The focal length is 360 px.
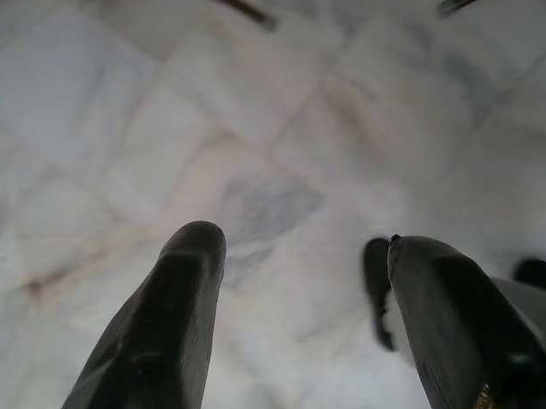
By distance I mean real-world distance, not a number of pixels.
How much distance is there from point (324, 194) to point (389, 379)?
1.133ft

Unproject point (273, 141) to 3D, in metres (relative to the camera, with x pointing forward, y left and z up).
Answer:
(0.685, -0.001, 0.121)

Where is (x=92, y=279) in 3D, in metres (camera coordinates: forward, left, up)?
(0.741, 0.374, -0.156)

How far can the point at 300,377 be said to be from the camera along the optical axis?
638 millimetres

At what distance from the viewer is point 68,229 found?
0.788m

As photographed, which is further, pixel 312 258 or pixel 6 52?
pixel 6 52

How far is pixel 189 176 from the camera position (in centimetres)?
70.9

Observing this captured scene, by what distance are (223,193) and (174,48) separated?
0.385 m

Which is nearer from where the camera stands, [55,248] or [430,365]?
[430,365]

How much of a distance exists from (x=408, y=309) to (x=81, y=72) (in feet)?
3.149

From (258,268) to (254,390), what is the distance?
219 mm

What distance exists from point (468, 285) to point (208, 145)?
2.230 ft

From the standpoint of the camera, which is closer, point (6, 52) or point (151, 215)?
point (151, 215)

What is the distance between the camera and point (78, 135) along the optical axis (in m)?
0.831

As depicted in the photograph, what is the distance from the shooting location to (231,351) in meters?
0.657

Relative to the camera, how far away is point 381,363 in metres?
0.623

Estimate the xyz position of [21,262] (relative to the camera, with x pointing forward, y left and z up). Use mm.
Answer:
(793, 560, -130)

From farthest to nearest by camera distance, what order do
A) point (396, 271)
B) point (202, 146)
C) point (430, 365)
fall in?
point (202, 146) → point (396, 271) → point (430, 365)

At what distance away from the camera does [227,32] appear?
785 millimetres

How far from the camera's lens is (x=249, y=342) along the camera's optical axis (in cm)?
65.4

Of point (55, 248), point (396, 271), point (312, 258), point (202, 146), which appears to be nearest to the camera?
point (396, 271)

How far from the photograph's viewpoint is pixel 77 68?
2.770ft
